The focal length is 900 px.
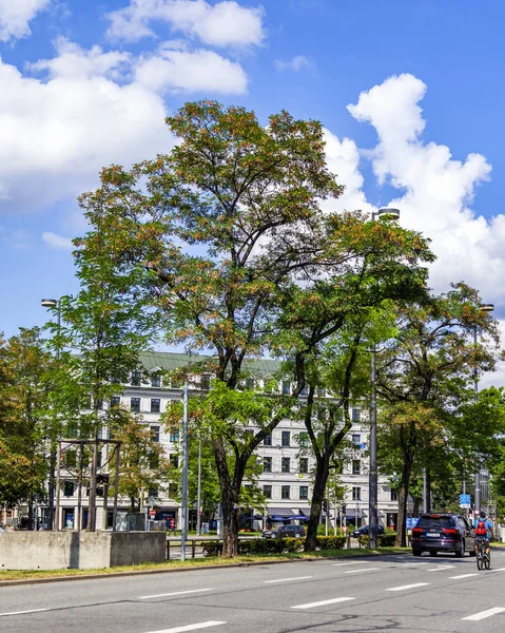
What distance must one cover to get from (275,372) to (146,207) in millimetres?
7324

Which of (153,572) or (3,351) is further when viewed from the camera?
(3,351)

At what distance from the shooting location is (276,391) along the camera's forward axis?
100 ft

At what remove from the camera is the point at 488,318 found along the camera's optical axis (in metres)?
42.0

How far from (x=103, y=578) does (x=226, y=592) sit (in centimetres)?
563

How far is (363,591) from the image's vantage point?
1694cm

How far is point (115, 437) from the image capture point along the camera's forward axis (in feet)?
216

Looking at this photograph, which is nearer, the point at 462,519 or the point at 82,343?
the point at 82,343

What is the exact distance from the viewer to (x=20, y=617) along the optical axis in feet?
38.9

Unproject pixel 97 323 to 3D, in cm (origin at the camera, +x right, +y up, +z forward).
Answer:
(-454, -20, 2627)

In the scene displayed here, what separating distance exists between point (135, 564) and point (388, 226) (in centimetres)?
1359

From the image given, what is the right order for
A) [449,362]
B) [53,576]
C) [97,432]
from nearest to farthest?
[53,576] → [97,432] → [449,362]

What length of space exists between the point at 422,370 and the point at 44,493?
21818mm

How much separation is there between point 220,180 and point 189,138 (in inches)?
69.1

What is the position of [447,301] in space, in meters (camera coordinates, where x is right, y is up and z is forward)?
(8.96, 0.70, 41.19)

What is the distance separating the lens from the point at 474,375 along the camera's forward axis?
43.5 m

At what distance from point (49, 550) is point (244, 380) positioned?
8819 millimetres

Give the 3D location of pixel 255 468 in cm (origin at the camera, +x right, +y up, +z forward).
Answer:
(27, -1290, 7588)

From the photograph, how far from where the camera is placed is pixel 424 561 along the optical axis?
30.8m

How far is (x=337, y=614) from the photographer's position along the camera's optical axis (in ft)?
41.3

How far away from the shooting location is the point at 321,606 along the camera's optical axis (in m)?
13.8

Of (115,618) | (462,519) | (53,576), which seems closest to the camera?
(115,618)
